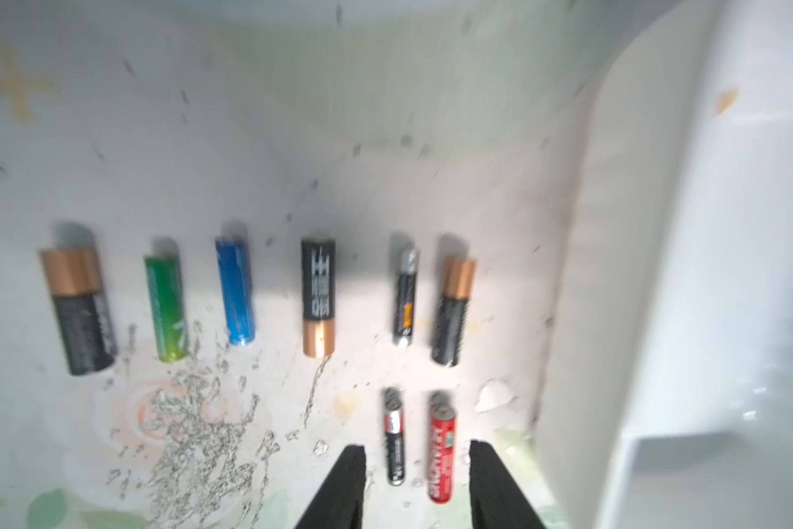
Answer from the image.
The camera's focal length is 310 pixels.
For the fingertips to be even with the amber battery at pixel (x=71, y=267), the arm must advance 1.7 inches.
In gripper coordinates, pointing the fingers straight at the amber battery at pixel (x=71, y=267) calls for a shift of 5.1 inches left and 1.5 inches up.
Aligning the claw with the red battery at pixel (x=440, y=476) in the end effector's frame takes 0.5 inches right and 2.8 inches down.
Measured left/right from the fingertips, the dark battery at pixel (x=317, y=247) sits 1.6 inches left.
